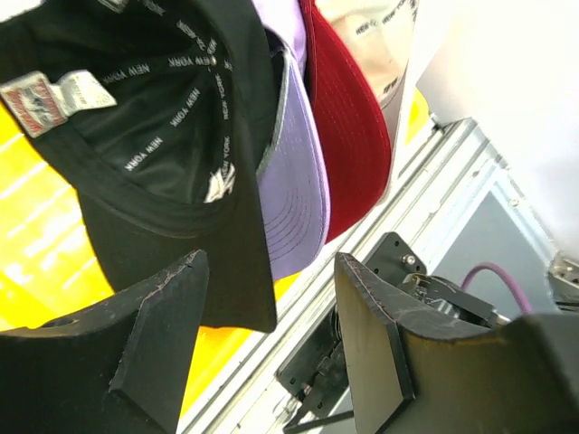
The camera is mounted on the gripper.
Query: If the tan hat near (374, 29) had been mistakenly moved to exactly where the black hat near (143, 99) is, which way would it need to go back in the image, left or right?
(1) right (2) left
Result: (1)
Query: If you traced a finger across the picture starting from its right side, would it hit the red cap near (353, 131) after the black hat near (143, 99)?
(1) no (2) yes
Result: (1)
Query: Would packing the red cap near (353, 131) away shrink the tally of items right of the gripper in the camera's view?
(1) yes (2) no
Result: (1)
